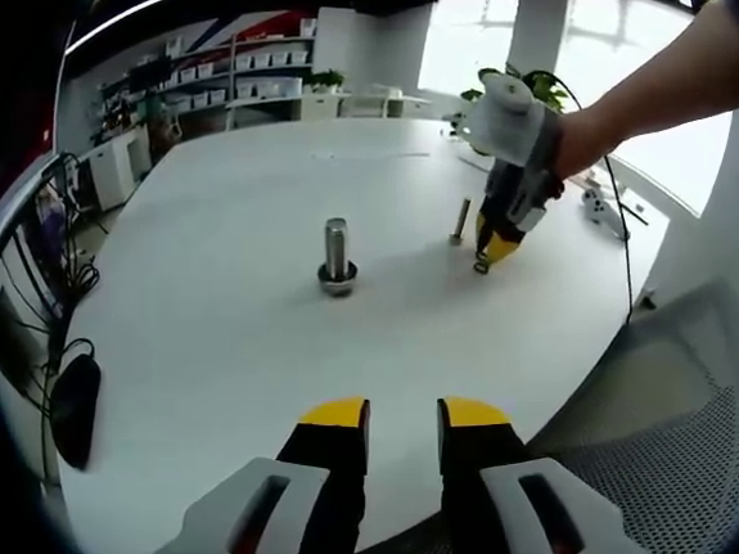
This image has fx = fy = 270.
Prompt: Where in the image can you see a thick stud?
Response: (337, 252)

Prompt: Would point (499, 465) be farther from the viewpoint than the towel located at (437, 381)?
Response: No towel in view.

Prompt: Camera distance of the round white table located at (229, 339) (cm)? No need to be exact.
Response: 20

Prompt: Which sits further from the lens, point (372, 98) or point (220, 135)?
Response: point (372, 98)

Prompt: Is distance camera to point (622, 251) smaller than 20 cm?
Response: No.

